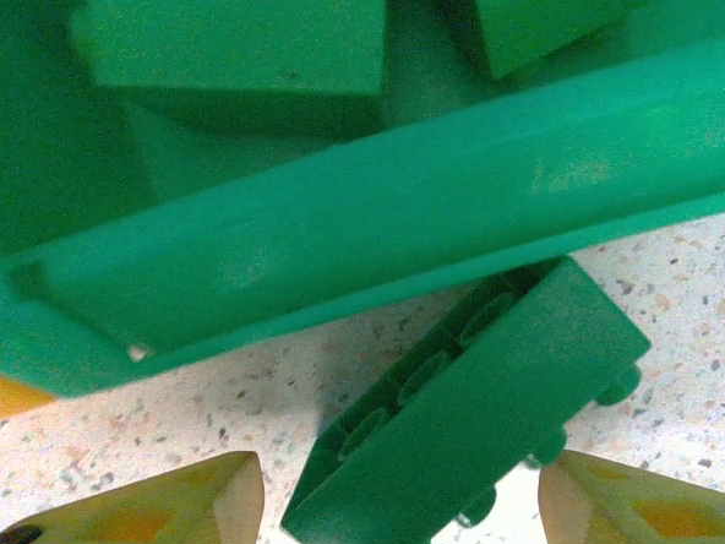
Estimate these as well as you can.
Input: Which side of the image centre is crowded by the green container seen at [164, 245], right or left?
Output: left
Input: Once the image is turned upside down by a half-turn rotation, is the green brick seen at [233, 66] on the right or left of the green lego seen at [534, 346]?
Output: right
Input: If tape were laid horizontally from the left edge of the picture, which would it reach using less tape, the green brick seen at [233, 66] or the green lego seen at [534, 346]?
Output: the green brick
